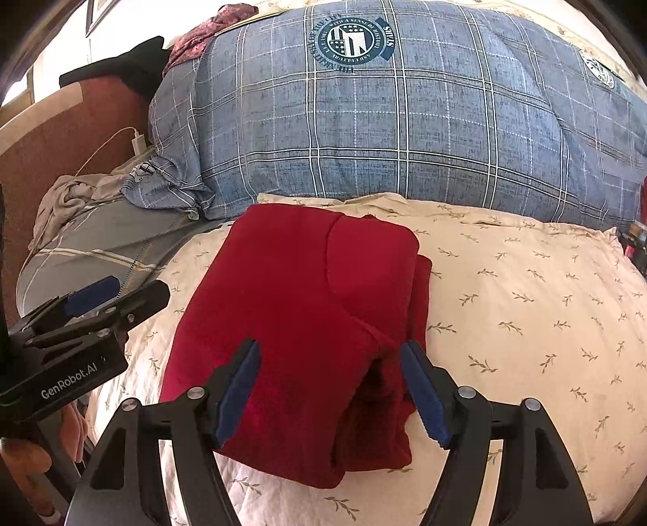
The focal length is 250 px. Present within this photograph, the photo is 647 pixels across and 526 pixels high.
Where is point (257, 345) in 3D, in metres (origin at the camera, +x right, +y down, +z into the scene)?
(-0.031, 0.030, 0.104)

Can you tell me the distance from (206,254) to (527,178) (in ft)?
1.77

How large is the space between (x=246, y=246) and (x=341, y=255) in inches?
3.58

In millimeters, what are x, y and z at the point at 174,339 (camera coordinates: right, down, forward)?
(-121, 49, 165)

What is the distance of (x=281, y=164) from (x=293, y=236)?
252 millimetres

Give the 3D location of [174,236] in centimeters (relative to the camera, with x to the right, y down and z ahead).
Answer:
(-30.2, -8.0, 42.0)

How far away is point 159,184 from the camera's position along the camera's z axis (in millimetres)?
411

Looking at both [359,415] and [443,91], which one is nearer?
[359,415]

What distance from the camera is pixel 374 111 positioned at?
342mm

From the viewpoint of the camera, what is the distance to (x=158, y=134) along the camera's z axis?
0.43 metres

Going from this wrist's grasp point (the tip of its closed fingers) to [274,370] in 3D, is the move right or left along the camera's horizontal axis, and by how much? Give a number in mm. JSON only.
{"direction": "left", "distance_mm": 31}

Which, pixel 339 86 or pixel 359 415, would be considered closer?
pixel 359 415

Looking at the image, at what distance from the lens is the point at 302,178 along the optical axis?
41.6 cm

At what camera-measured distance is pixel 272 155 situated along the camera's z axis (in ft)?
1.33

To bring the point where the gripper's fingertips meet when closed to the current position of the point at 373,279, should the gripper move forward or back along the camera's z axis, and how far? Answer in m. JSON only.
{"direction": "forward", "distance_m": 0.046}

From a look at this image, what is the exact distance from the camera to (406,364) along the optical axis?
0.329ft

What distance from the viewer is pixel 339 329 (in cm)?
14.7

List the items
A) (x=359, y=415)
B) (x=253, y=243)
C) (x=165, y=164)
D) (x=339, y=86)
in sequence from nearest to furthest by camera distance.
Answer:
(x=359, y=415) < (x=253, y=243) < (x=339, y=86) < (x=165, y=164)

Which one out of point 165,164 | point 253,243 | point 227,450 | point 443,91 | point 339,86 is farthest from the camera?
point 165,164

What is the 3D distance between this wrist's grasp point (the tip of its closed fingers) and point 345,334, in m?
0.02

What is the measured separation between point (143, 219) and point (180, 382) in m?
0.40

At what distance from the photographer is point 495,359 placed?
164 mm

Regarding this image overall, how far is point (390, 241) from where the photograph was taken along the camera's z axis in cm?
20.3

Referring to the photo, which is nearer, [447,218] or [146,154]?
[447,218]

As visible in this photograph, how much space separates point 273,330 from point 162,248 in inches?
14.83

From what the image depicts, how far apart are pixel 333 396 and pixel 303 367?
24mm

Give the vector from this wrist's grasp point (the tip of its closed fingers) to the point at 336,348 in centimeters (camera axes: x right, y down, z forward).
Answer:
(0.4, 0.4, 0.7)
